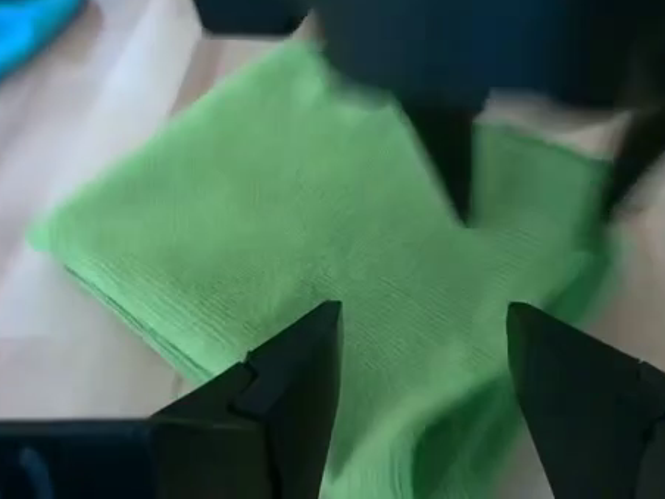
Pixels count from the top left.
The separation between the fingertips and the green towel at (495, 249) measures 0.083 m.
